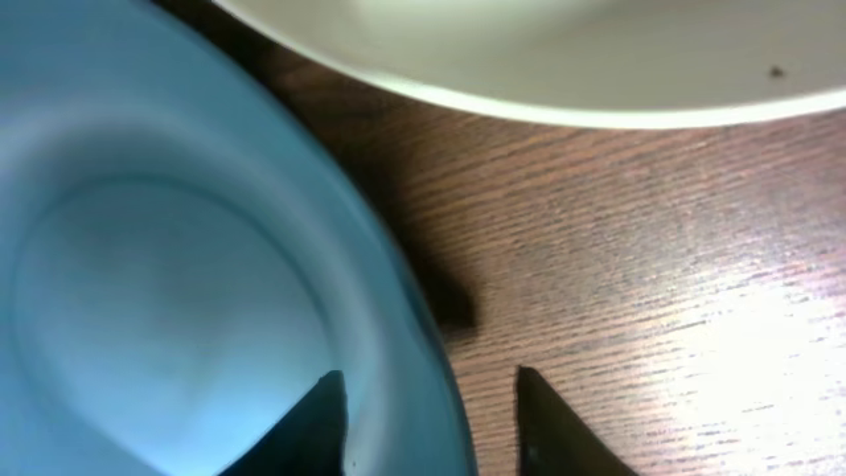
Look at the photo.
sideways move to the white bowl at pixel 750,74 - right by 0.048 meters
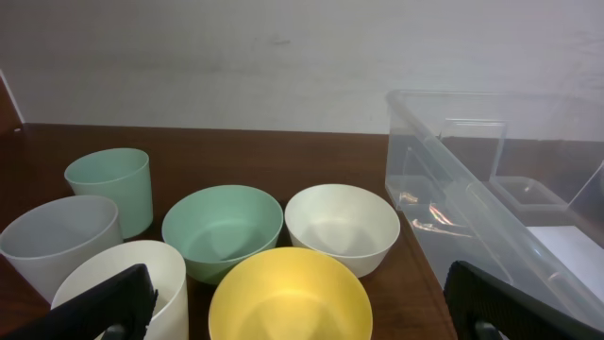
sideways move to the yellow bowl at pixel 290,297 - left by 0.011 meters
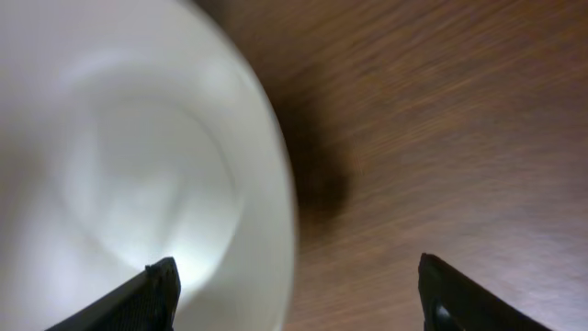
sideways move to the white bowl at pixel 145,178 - left by 0.083 meters
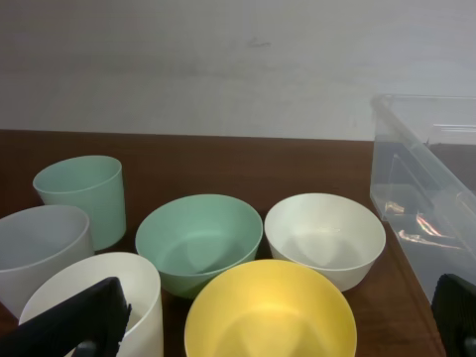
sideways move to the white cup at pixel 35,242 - left by 0.214 meters
